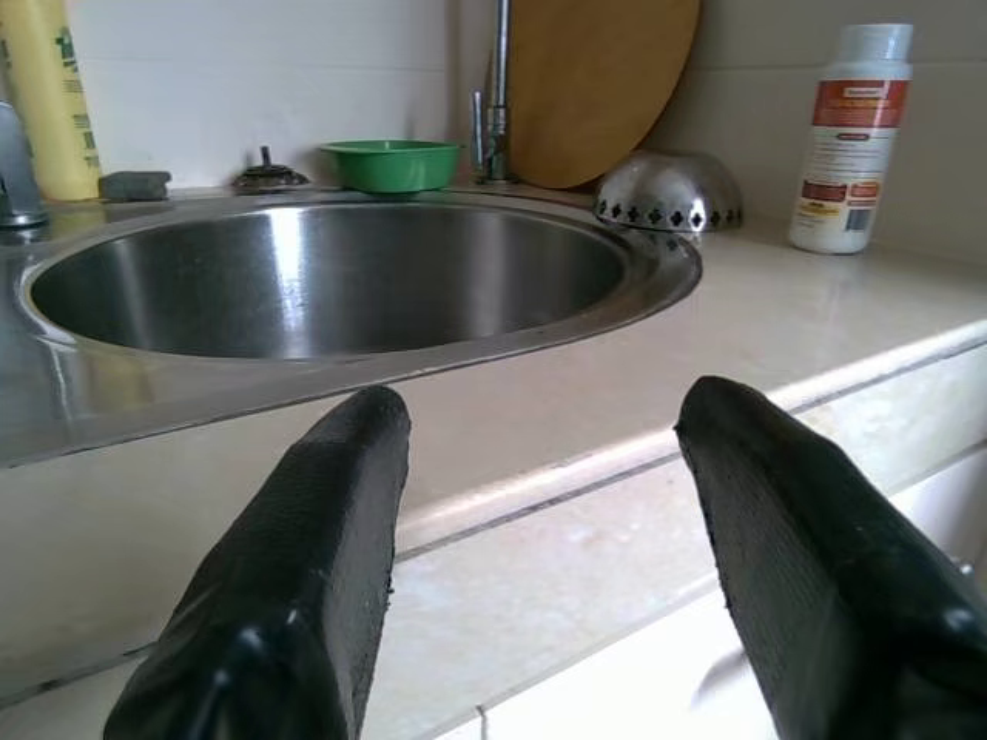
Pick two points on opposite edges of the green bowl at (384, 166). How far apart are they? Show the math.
Physical size ~ 11.7 cm
Opposite edges: (336, 166), (455, 166)
Size in the image = 455 - 336 = 119 px
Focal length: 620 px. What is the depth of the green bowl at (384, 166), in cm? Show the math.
Distance = focal length * physical size / size in the image = 620 * 11.7 / 119 = 61.0 cm
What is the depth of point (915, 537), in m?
0.062
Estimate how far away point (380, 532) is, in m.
0.083
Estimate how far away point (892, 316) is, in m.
0.283
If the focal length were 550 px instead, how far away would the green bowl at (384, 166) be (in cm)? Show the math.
Distance = focal length * physical size / size in the image = 550 * 11.7 / 119 = 54.1 cm
